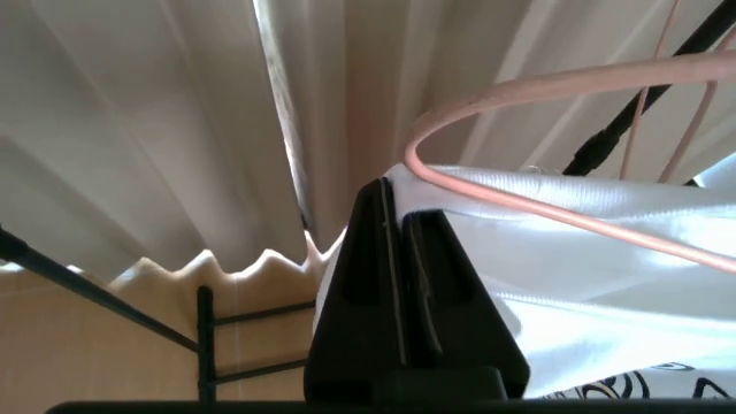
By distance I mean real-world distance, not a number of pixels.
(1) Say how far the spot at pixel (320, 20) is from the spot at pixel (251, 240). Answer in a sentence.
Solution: Measured in 3D, the distance from the spot at pixel (320, 20) to the spot at pixel (251, 240) is 69.5 centimeters.
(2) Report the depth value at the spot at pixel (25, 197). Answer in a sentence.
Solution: The distance from the camera to the spot at pixel (25, 197) comes out to 69.4 centimeters.
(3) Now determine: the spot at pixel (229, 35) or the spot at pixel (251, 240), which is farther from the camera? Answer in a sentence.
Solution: Between the spot at pixel (229, 35) and the spot at pixel (251, 240), the object deeper in the scene is the spot at pixel (251, 240).
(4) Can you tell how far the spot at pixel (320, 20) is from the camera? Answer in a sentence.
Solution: The distance from the camera to the spot at pixel (320, 20) is 52.5 centimeters.
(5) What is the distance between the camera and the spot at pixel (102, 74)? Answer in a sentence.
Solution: The photo places the spot at pixel (102, 74) at a depth of 51.3 centimeters.
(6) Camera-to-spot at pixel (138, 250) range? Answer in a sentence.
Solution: In this image, the depth of the spot at pixel (138, 250) is roughly 98.7 centimeters.
